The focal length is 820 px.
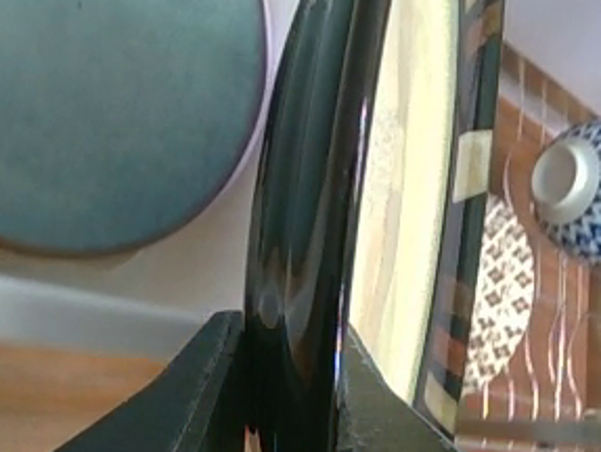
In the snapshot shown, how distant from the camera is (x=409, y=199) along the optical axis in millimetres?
179

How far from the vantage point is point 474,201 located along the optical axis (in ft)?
0.672

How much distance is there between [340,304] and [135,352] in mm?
103

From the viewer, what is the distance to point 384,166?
169 mm

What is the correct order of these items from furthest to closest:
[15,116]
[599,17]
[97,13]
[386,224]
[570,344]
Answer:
[570,344] → [599,17] → [97,13] → [15,116] → [386,224]

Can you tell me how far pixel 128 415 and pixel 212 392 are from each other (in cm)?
1.1

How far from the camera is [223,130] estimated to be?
0.349m

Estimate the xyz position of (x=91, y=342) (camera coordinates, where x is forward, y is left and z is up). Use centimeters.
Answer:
(19.3, 4.9, -2.7)

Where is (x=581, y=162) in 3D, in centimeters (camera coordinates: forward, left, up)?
(59.6, -20.8, 4.7)

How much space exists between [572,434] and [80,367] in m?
0.217

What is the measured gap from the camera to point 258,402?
0.128m

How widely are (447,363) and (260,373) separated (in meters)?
0.090

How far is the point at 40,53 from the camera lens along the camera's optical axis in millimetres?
296

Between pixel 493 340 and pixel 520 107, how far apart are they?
304mm

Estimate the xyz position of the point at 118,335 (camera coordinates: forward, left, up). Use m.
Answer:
(0.198, 0.043, -0.026)

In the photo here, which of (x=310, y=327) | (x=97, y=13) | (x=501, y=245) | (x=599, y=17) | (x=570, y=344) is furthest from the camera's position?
(x=570, y=344)

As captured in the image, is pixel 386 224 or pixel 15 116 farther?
pixel 15 116

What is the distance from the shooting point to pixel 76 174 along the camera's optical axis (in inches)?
11.75

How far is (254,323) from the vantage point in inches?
5.38

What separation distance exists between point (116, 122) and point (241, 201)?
0.074 meters

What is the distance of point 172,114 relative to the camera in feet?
1.100

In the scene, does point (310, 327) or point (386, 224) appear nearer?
point (310, 327)
